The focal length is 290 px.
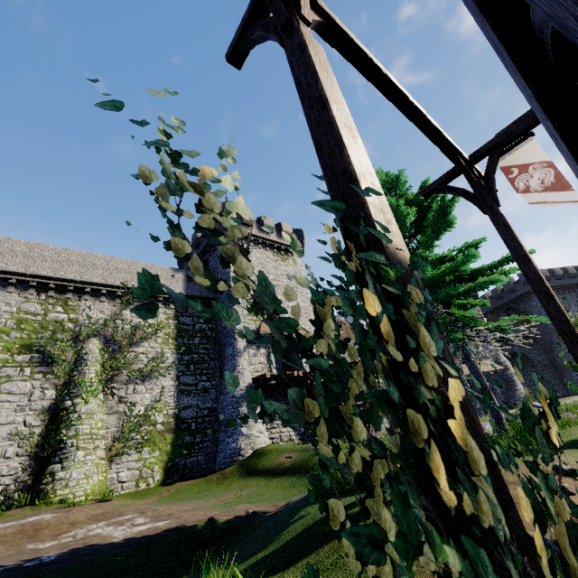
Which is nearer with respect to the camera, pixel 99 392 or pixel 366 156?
pixel 366 156

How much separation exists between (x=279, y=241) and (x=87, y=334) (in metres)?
19.4

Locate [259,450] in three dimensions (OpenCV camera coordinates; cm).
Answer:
(-195, 1069, 1916)

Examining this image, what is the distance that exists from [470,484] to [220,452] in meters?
22.8

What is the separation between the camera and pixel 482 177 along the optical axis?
25.5 feet

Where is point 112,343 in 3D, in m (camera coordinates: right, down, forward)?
(-12.60, 3.90, 20.62)

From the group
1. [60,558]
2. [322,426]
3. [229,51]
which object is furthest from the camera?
[60,558]

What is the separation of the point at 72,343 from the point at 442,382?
23322 millimetres

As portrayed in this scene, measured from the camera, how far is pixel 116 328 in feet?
68.6

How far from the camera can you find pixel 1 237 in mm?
18984

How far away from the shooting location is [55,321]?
19172 mm

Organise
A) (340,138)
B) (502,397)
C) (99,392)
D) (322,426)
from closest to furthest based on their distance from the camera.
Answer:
(322,426)
(340,138)
(99,392)
(502,397)

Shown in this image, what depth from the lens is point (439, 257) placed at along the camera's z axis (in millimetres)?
9766

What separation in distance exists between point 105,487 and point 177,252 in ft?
71.8

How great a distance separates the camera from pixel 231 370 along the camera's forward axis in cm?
2252

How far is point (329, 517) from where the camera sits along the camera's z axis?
98cm

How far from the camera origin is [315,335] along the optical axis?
1.37 metres

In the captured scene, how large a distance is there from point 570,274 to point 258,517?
184 ft

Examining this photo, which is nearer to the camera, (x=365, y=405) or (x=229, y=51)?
(x=229, y=51)

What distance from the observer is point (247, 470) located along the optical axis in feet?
57.5

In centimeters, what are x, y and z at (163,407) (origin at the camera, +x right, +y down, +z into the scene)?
(-901, 855, 2081)

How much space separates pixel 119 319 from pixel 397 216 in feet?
68.3

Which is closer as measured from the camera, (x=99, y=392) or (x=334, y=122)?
(x=334, y=122)
